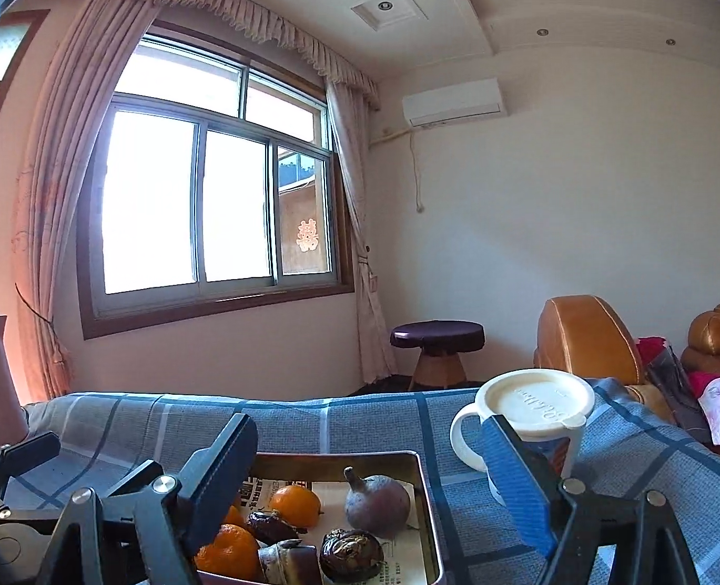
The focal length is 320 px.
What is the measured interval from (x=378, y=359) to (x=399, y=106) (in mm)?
2133

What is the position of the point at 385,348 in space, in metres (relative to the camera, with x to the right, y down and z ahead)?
(0.194, 0.430, 2.447)

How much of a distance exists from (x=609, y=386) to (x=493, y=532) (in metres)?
0.22

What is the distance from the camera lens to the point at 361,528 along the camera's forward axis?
183 mm

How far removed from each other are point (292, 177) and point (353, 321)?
113.9 cm

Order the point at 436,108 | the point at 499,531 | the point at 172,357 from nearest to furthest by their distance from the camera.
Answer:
the point at 499,531, the point at 172,357, the point at 436,108

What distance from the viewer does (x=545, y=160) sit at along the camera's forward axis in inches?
75.73

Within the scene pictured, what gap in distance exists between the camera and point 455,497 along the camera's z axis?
23.5 centimetres

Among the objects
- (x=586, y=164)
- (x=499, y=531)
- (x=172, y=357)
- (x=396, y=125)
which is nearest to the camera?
(x=499, y=531)

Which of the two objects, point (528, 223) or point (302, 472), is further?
point (528, 223)

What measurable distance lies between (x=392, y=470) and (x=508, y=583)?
14.5 centimetres

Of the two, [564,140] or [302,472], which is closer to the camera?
[302,472]

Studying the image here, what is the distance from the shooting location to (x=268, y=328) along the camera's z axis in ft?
5.64

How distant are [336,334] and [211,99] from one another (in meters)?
1.76

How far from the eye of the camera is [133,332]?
3.504ft

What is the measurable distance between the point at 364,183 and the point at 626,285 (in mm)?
2073

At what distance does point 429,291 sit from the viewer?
8.052ft

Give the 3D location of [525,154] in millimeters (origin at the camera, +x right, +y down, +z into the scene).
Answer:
(1187, -1048, 1994)

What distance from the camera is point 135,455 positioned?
28.7 cm

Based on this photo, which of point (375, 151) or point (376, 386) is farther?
point (375, 151)

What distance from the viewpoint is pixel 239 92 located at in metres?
1.61

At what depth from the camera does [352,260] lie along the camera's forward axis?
95.28 inches

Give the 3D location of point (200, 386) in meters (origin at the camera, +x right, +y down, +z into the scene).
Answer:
(-0.742, 0.415, 1.321)
